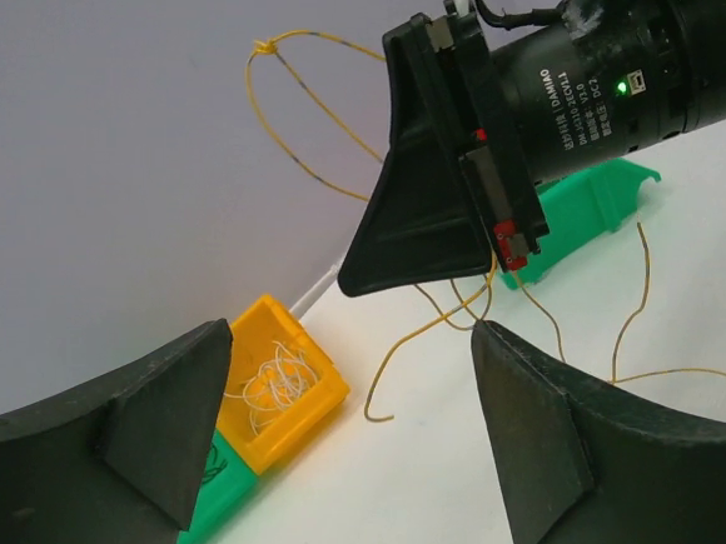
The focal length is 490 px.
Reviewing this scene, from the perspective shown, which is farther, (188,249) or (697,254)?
(188,249)

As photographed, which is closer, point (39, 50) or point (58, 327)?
point (39, 50)

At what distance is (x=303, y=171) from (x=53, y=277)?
1.088 ft

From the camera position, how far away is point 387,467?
1.378 ft

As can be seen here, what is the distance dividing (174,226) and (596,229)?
18.83 inches

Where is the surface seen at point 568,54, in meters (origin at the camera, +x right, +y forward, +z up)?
(0.069, 0.163, 0.073)

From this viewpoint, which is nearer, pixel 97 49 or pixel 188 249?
pixel 97 49

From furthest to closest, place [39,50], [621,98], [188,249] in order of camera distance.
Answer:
[188,249]
[39,50]
[621,98]

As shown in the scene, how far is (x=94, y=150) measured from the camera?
54.4cm

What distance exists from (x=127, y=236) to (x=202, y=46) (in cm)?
24.4

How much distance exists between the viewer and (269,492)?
1.554ft

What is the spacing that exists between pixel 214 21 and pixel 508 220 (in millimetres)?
549

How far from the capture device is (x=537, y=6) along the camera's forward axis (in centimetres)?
83.0

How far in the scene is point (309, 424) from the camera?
0.473 meters

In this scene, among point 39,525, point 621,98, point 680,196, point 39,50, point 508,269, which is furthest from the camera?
point 39,50

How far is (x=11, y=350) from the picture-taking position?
20.99 inches

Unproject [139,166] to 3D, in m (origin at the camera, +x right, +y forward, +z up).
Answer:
(-0.260, 0.571, 0.122)

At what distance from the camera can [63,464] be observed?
6.8 centimetres

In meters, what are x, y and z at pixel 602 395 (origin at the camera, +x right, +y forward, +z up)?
(0.043, 0.086, -0.022)

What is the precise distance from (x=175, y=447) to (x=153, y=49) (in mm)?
573

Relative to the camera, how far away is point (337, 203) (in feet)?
2.387

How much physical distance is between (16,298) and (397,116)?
0.521m

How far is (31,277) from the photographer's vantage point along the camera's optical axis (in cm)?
53.2
